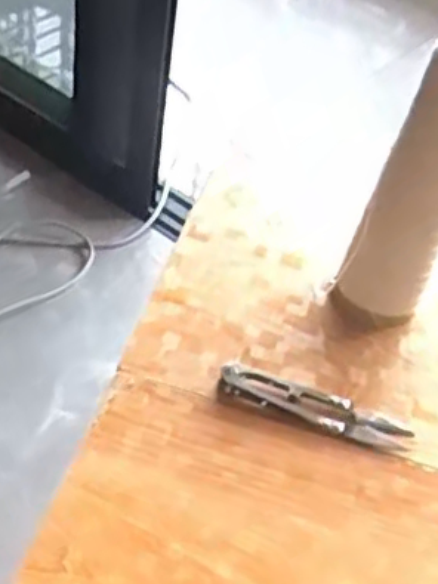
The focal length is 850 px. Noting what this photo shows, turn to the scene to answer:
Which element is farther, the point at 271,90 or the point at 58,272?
the point at 271,90

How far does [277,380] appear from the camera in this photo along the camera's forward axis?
46.3 centimetres

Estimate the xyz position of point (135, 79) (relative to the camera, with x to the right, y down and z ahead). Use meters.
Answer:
(-0.120, -0.299, 1.238)

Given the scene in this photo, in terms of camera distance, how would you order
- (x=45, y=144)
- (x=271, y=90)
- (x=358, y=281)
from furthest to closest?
(x=271, y=90) > (x=45, y=144) > (x=358, y=281)

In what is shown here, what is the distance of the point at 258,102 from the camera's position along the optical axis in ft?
6.183

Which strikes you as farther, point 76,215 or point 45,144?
point 45,144

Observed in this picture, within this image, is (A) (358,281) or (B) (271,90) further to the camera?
(B) (271,90)

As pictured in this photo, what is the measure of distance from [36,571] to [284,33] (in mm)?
1655

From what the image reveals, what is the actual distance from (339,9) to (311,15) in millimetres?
57

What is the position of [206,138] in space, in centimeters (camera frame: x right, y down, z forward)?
(-3.0, -33.0, 189.9)

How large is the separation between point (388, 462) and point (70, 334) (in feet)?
2.454

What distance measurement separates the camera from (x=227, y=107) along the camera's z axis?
6.231 ft

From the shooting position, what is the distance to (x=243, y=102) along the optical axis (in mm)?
1893

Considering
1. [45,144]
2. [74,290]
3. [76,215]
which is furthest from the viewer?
[45,144]

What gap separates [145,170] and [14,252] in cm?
23.5

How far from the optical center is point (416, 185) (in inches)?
17.52

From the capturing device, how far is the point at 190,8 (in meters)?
1.943

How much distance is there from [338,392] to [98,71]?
0.937m

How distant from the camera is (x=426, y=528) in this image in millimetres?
411

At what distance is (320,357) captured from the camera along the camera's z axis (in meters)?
0.486

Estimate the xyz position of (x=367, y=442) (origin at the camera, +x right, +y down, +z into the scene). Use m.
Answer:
(0.077, 0.078, 0.443)

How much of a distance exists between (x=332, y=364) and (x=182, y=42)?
1.547 metres

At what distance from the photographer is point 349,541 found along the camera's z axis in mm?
400
